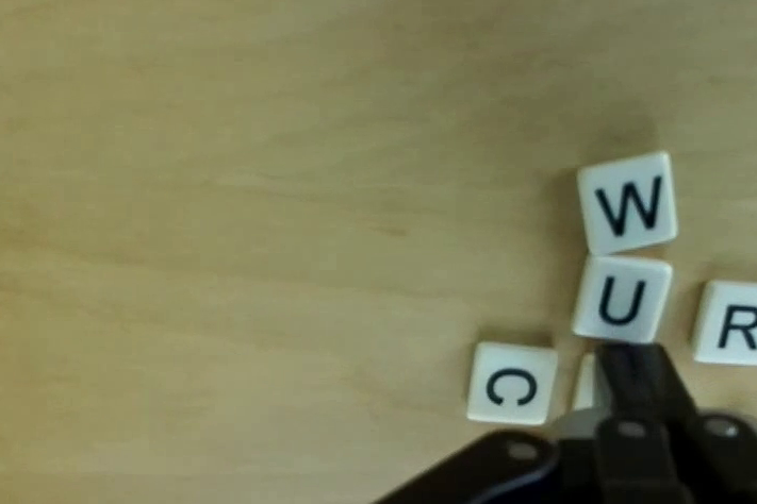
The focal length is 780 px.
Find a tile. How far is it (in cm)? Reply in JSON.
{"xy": [629, 214], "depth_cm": 16.0}
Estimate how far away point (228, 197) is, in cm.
15.6
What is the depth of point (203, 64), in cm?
14.5
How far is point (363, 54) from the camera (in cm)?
14.6
